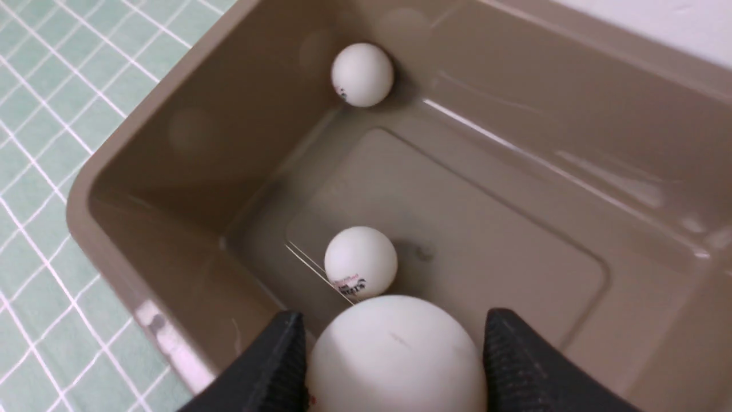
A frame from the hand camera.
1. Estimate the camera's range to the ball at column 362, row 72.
32.2cm
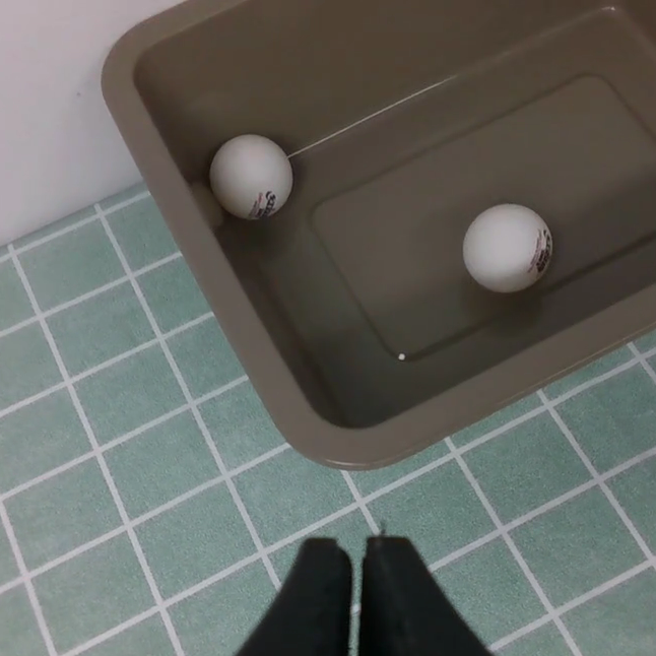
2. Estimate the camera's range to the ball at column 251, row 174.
43.2cm
